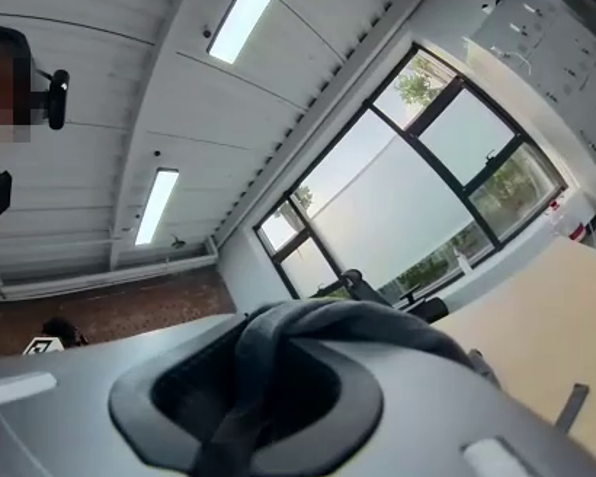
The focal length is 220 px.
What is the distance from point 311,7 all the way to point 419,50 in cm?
137.3

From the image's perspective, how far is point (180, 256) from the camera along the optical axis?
3734 millimetres

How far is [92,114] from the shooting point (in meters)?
0.966

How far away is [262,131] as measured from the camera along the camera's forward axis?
226.2 centimetres

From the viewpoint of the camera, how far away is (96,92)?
872mm

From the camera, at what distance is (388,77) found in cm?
208.3

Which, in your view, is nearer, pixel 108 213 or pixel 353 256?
pixel 108 213

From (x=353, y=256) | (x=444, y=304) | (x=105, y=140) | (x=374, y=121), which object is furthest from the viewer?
(x=353, y=256)

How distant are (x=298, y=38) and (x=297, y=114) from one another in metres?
0.914

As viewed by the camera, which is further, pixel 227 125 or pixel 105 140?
pixel 227 125

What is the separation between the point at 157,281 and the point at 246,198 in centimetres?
196.3

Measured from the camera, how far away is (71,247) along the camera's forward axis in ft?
5.997

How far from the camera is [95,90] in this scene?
0.857 m

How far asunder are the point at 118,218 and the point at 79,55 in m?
1.562

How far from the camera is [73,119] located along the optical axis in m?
0.892

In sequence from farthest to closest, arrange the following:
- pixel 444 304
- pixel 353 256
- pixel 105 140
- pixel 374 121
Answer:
1. pixel 353 256
2. pixel 374 121
3. pixel 444 304
4. pixel 105 140

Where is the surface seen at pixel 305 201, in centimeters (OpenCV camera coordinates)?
(12.0, -51.7, 306.8)

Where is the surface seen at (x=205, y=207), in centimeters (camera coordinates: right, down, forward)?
(-129.6, -42.8, 288.3)

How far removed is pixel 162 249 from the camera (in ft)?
10.264

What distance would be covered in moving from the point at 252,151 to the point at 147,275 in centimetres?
240.3

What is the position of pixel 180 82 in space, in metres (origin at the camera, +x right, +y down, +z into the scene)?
(-0.843, -1.166, 1.231)

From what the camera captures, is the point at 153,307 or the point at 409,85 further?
the point at 153,307

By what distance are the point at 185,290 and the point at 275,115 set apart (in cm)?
299.3
